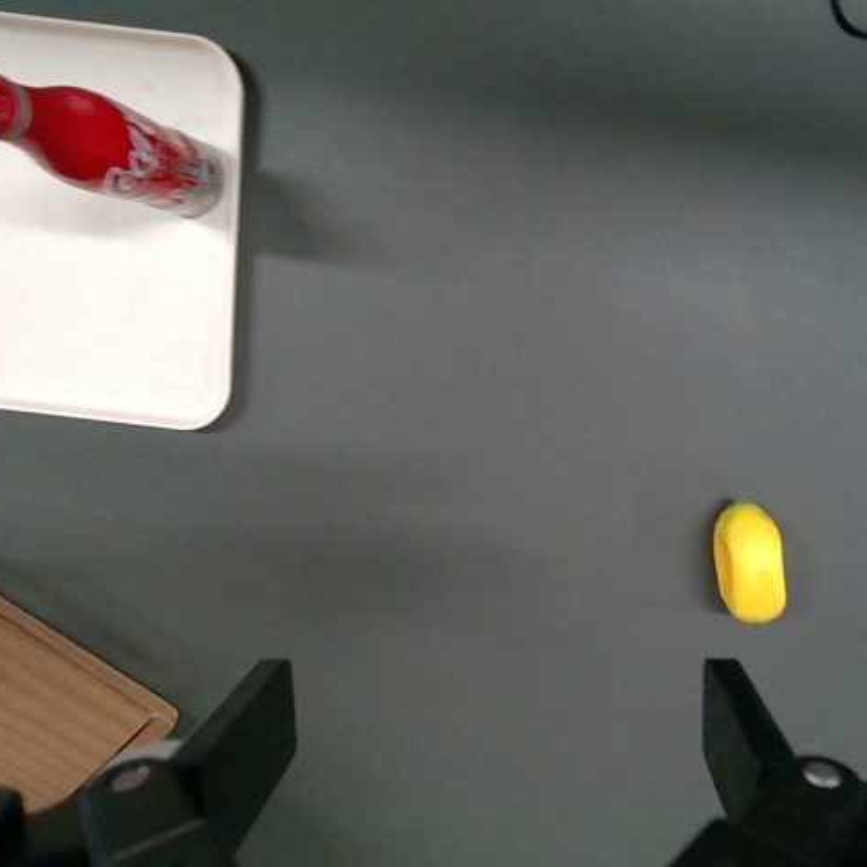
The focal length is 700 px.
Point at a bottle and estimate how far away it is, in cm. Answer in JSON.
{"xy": [94, 143], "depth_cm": 35.6}
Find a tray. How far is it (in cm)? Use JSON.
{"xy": [89, 302], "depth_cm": 49.2}
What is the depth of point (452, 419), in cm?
50.1
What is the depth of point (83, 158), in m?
0.356
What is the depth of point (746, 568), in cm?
46.4
